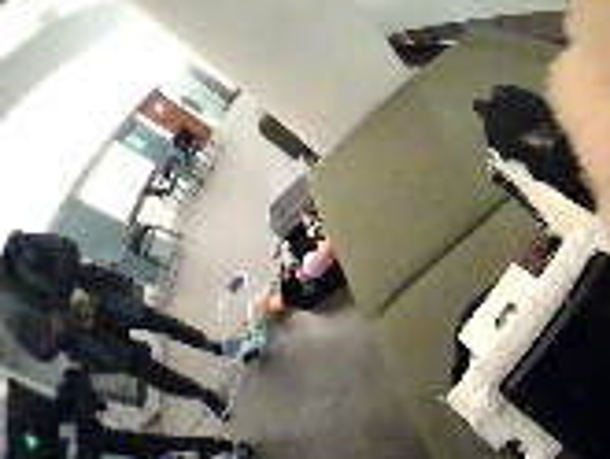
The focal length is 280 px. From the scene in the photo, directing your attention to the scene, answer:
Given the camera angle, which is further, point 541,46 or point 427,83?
point 427,83

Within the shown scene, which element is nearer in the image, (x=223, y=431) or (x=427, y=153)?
(x=427, y=153)

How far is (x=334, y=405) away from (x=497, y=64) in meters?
1.28

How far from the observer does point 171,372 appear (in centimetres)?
150.7

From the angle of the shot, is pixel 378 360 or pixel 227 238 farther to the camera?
pixel 227 238

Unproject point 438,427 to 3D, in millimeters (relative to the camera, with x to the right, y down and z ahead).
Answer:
(167, 277, 292)

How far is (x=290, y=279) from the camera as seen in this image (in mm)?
1397

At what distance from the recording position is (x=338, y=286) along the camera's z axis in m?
1.28

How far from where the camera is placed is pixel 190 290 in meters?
3.33

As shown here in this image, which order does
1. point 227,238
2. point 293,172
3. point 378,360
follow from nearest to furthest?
point 378,360 → point 293,172 → point 227,238

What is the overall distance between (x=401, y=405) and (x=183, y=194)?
240.01 inches

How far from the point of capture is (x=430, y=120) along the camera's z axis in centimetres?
61.2

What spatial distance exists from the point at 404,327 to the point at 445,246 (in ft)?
0.51

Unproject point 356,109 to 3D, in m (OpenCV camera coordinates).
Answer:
(0.185, -0.503, 1.125)

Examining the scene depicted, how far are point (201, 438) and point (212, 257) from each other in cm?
219.0

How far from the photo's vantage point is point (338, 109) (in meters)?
1.11

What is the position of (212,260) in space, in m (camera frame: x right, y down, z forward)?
(-1.021, 0.313, 3.128)

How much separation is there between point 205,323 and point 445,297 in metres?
2.58

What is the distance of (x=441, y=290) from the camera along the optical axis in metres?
0.39

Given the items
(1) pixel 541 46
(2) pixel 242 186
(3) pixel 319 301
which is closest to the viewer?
(1) pixel 541 46

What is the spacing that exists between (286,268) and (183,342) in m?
0.84

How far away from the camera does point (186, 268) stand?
153.20 inches

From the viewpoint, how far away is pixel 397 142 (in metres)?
0.66
